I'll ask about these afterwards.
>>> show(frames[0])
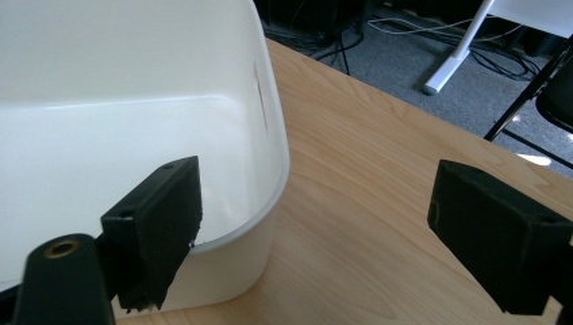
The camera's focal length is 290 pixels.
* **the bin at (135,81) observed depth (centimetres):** 25.5
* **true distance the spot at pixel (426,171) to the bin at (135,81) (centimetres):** 25.6
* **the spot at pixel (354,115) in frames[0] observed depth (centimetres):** 27.3
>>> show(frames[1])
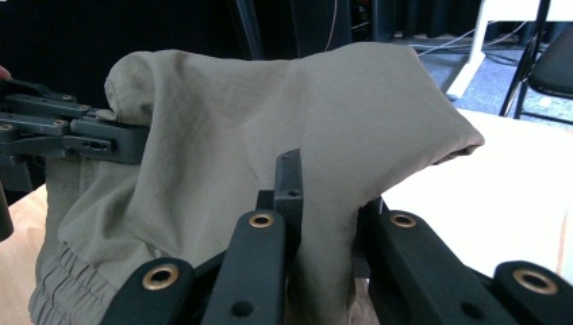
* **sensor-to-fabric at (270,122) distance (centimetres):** 16.9
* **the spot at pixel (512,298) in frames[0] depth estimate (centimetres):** 6.6
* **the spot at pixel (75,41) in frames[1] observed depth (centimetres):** 102.5
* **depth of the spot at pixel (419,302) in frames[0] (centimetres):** 16.9
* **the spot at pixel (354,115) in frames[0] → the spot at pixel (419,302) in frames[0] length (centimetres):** 16.3
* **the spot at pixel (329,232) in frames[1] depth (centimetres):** 8.0
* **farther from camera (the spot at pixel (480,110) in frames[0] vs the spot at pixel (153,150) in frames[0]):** spot at pixel (480,110) in frames[0]
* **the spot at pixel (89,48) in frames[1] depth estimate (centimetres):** 106.8
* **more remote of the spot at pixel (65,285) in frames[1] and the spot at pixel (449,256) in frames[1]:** spot at pixel (65,285) in frames[1]
